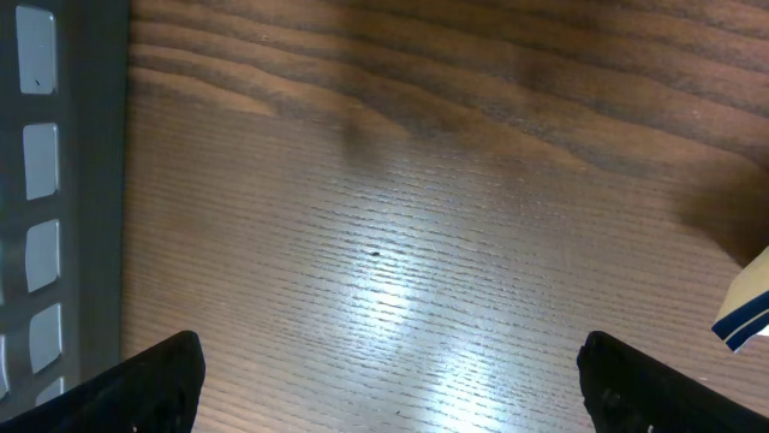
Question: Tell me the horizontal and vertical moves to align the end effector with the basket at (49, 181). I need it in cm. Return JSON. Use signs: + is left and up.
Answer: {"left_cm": 12.2, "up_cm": 2.2}

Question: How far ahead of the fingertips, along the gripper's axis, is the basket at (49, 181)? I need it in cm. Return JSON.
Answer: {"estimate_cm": 6.1}

